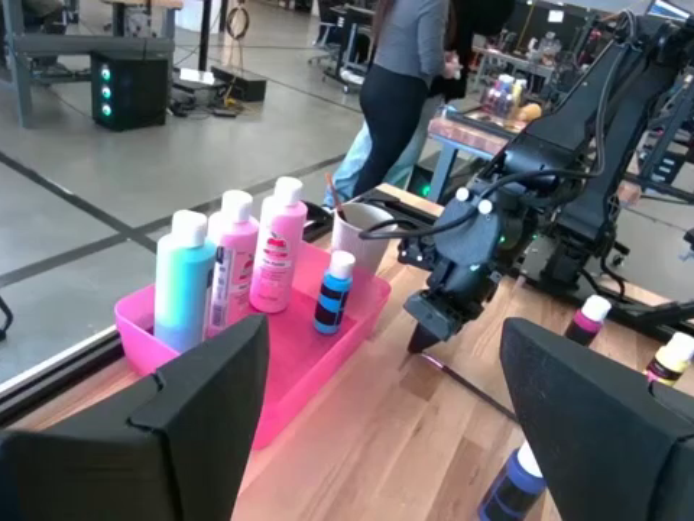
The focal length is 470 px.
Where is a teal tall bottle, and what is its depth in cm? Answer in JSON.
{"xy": [185, 261], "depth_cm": 38.9}
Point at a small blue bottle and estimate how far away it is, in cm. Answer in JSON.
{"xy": [339, 274], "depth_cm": 52.0}
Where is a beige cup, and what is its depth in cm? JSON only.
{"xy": [362, 214], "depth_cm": 62.8}
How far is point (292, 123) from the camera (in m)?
4.288
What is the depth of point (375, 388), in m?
0.503
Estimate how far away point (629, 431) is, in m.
0.066
